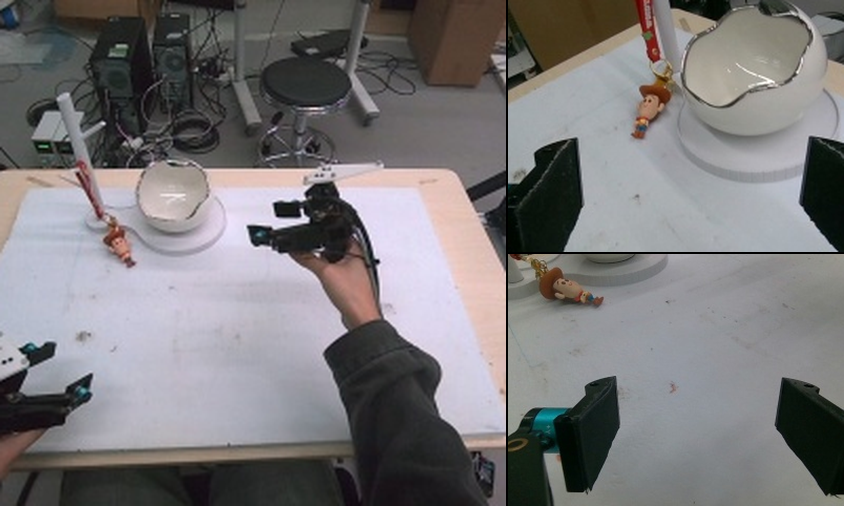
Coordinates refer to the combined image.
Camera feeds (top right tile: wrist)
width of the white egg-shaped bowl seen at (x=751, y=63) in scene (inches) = 4.8
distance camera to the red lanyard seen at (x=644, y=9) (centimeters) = 36.9
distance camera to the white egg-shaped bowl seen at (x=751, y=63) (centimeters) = 34.8
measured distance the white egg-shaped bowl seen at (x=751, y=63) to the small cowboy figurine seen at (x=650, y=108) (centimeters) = 12.4
